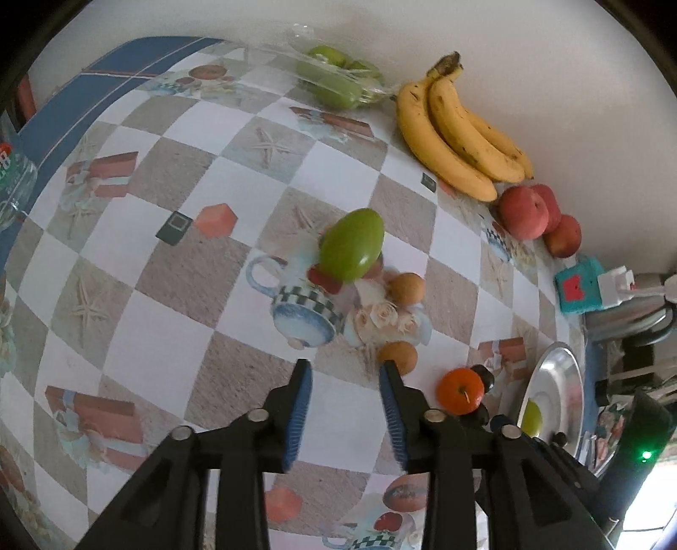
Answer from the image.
[request] is the green fruit at x=353, y=243 too wide for a gripper opening of 2 centimeters? (Y/N)
[reply] Y
[request] State whether the orange at x=459, y=388 lies to the right or left of the green fruit at x=353, y=243 as seen in the image.
[reply] right
[request] Which is it in the photo: is the orange at x=459, y=388 up or down from the green fruit at x=353, y=243?
[reply] down
[request] For moving the green fruit at x=353, y=243 to the brown fruit at x=400, y=352, state the direction in the image: up or down.
[reply] down
